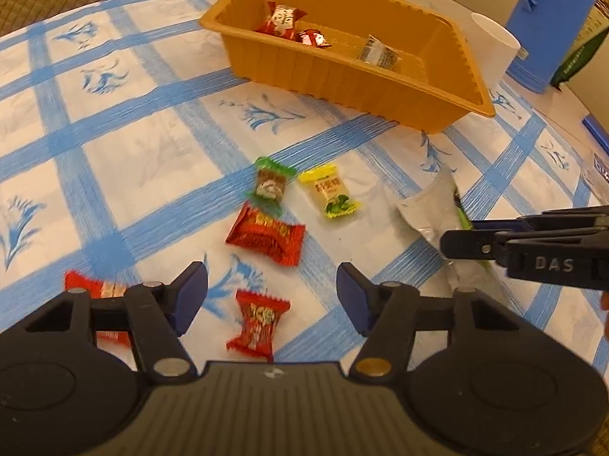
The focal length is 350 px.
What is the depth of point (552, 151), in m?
0.360
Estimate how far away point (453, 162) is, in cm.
30.2
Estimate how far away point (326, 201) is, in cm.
23.8
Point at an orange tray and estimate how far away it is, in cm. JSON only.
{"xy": [421, 91], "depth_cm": 26.5}
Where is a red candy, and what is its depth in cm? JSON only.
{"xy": [255, 231], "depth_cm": 20.6}
